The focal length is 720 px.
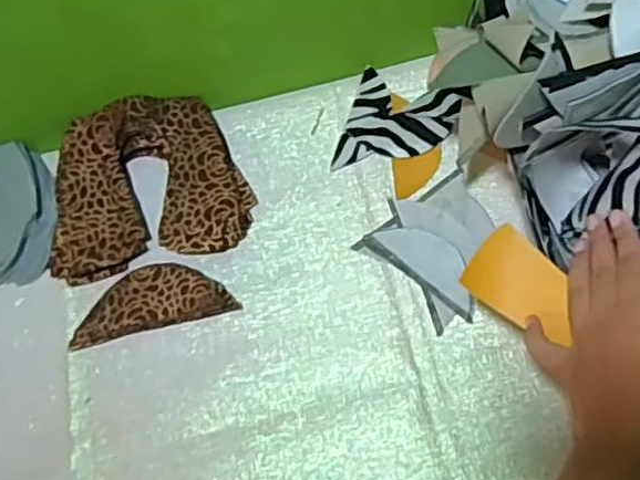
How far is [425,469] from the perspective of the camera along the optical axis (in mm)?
539

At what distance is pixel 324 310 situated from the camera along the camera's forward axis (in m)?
0.59

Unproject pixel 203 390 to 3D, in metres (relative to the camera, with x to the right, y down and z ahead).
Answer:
(-0.085, 0.111, 0.583)

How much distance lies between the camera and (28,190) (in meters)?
0.64

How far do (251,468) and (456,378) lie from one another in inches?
6.41

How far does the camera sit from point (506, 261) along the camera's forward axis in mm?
458

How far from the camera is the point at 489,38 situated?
46.6 centimetres

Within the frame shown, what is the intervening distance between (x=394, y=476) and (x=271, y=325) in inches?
5.78

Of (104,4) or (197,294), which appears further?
(197,294)

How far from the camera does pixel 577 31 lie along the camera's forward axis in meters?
0.47

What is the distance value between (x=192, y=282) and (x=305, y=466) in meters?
0.17

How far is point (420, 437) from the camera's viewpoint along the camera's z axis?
0.55 meters

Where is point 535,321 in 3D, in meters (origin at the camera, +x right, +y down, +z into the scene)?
(0.138, 0.051, 0.450)

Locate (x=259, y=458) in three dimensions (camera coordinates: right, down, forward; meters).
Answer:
(-0.040, 0.157, 0.562)

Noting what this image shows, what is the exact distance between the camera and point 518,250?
457 mm

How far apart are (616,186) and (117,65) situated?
405 mm

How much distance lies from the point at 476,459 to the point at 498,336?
0.293 ft

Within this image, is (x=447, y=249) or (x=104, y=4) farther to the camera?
(x=447, y=249)

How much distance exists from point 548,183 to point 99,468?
1.274ft

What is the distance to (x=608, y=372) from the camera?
1.237 ft
